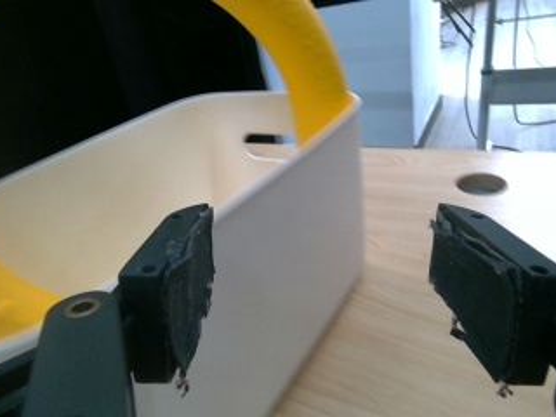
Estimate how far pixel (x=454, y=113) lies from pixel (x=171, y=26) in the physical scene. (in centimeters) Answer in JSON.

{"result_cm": 155.8}

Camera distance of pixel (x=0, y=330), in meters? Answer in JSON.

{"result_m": 0.183}

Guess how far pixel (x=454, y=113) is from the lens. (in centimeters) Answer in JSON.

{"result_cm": 210.4}

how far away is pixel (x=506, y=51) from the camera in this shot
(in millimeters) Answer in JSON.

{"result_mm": 2475}

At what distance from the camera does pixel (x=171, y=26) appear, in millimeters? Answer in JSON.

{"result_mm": 1474}

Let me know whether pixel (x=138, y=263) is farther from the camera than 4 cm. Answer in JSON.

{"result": true}

